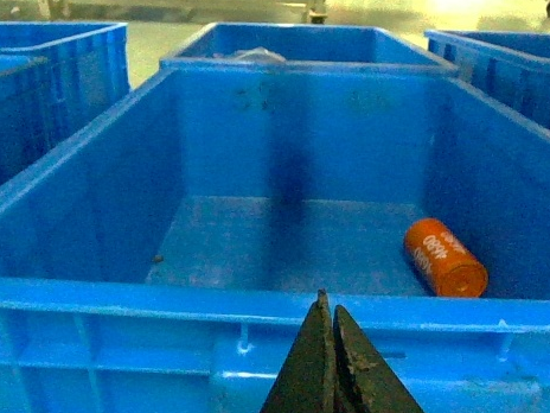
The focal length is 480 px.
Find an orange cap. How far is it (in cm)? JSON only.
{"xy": [447, 265], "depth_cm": 39.5}
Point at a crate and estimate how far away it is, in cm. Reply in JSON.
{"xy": [121, 297], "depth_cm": 14.8}
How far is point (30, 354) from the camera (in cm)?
15.9
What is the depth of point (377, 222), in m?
0.54
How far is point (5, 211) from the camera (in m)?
0.20
